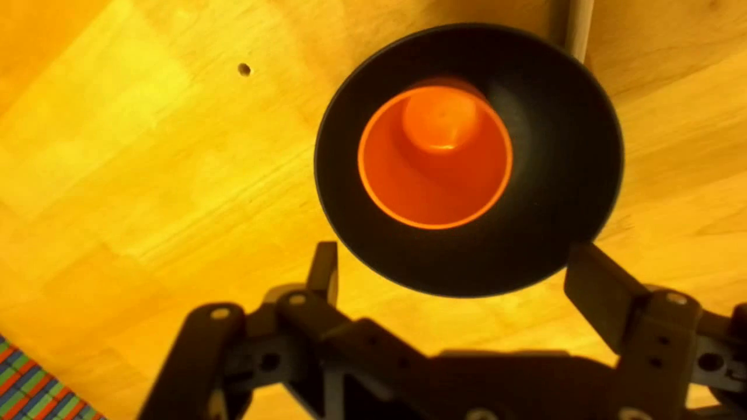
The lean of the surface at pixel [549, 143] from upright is 43 degrees.
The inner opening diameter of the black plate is 16.3 cm.
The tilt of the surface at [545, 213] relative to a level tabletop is 69 degrees.
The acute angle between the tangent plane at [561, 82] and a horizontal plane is 66 degrees.
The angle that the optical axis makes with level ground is 56 degrees.
